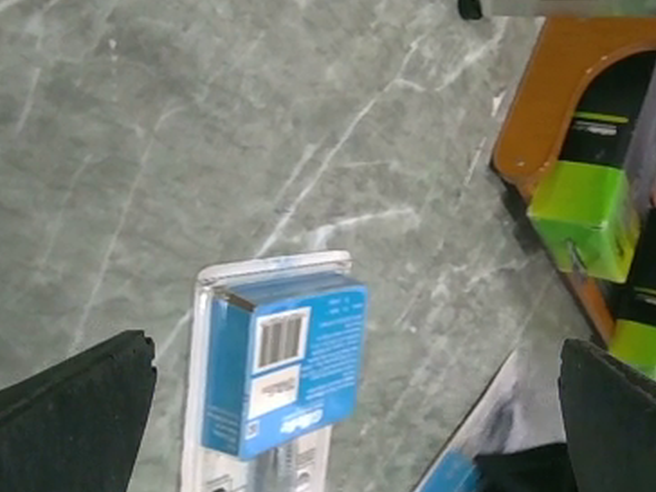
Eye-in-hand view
Distance of the lime-green razor box seen at [592, 200] from the gripper fingertips?
355 mm.
